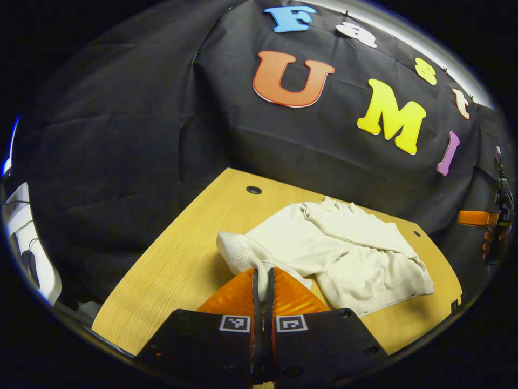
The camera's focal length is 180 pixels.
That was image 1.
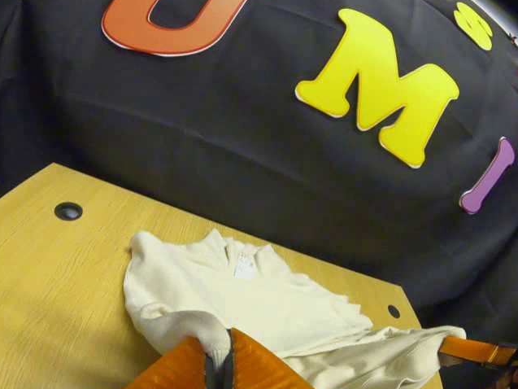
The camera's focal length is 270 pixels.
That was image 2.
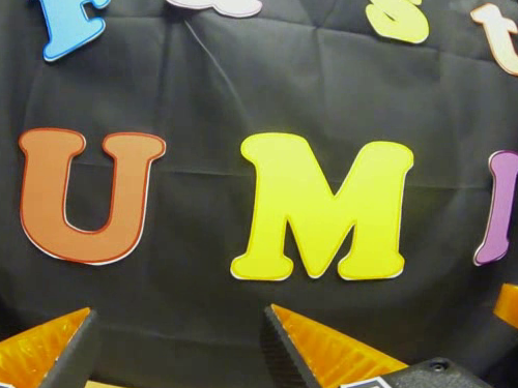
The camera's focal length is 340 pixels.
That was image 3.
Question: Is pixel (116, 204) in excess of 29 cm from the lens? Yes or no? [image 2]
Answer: yes

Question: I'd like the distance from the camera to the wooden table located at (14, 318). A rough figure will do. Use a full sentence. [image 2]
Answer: The distance between the camera and the wooden table located at (14, 318) comes out to 16 cm.

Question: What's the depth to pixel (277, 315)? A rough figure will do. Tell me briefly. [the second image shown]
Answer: The camera is separated from pixel (277, 315) by 37 cm.

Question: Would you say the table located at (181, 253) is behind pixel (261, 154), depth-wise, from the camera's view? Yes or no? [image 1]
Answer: no

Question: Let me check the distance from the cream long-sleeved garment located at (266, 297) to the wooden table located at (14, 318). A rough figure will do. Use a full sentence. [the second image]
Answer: Taking depth into account, the cream long-sleeved garment located at (266, 297) and the wooden table located at (14, 318) are 38 cm apart.

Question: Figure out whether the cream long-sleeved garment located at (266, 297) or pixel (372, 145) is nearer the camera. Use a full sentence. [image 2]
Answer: Of the two, pixel (372, 145) and the cream long-sleeved garment located at (266, 297), the one nearest the camera is the cream long-sleeved garment located at (266, 297).

